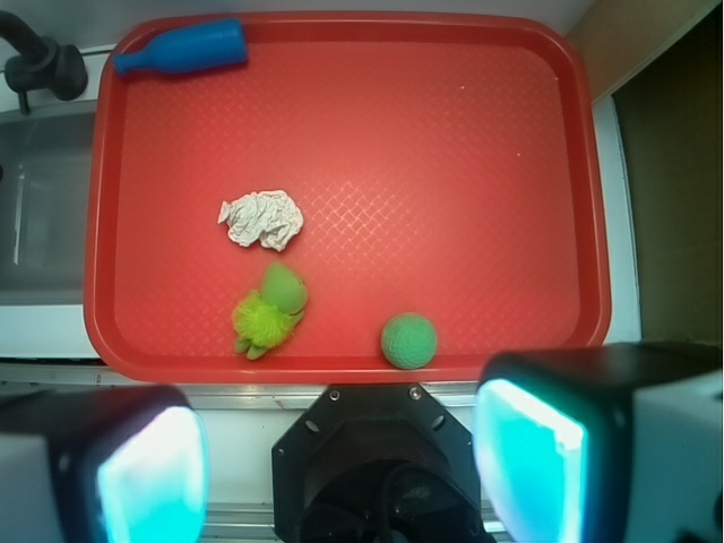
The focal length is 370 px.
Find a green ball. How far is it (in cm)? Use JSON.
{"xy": [408, 341], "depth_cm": 26.8}
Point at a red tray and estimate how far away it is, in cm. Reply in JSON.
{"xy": [476, 170], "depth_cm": 30.8}
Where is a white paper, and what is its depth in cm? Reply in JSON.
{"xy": [264, 218], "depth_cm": 29.1}
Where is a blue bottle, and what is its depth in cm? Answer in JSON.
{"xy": [186, 48], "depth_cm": 29.6}
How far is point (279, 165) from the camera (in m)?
0.31
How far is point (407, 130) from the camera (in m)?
0.31
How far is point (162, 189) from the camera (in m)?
0.30
